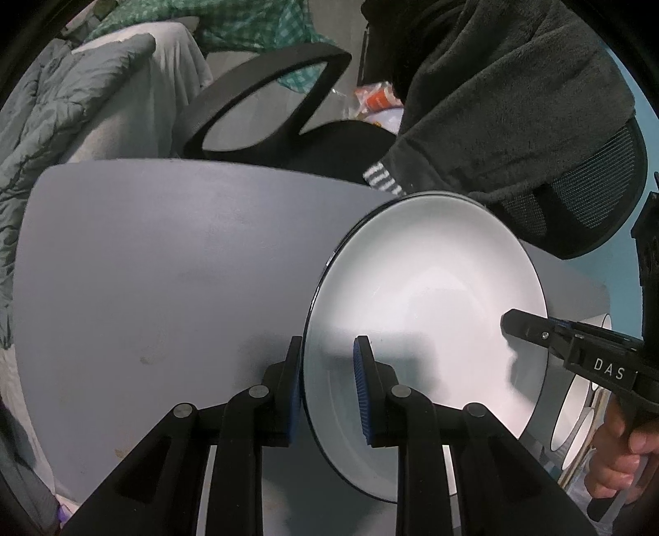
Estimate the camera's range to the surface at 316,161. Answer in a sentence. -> The camera sees the surface at 316,161 at a depth of 37.6 centimetres.
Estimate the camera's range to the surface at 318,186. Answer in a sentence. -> The camera sees the surface at 318,186 at a depth of 16.1 centimetres.
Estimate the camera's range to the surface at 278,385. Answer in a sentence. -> The camera sees the surface at 278,385 at a depth of 8.4 centimetres.
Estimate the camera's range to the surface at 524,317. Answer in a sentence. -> The camera sees the surface at 524,317 at a depth of 12.9 centimetres.
